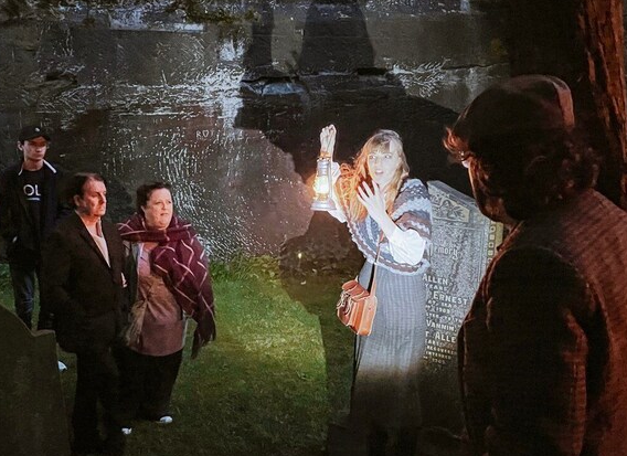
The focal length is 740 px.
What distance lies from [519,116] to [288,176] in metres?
7.92

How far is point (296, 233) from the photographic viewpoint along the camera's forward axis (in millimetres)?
9837

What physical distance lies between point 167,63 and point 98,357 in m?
5.19

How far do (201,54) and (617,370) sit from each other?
8186 millimetres

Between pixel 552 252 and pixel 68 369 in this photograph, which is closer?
pixel 552 252

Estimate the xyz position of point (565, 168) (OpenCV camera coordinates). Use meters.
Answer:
(0.63, -0.15, 1.86)

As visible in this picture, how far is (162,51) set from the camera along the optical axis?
360 inches

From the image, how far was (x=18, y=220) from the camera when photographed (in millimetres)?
6287

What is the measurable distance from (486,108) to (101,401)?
159 inches

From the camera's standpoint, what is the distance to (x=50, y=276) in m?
4.74

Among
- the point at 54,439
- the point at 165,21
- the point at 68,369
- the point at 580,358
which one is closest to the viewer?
the point at 580,358

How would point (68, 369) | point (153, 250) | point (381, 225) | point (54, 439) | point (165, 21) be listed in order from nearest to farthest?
point (54, 439) < point (381, 225) < point (153, 250) < point (68, 369) < point (165, 21)

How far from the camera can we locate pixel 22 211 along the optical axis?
626 cm

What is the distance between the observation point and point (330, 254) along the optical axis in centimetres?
979

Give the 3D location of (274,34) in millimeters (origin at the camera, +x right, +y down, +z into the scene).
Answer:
(-502, -2472, 9423)

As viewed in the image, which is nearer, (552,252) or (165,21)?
(552,252)

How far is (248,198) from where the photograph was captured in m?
9.68

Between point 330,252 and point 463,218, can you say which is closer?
point 463,218

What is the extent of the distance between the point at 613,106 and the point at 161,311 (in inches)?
136

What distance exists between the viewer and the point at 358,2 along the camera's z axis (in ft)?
31.5

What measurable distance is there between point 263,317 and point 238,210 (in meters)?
1.92

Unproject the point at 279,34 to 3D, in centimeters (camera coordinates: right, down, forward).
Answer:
(-43, -247, 943)

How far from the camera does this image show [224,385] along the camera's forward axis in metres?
6.36
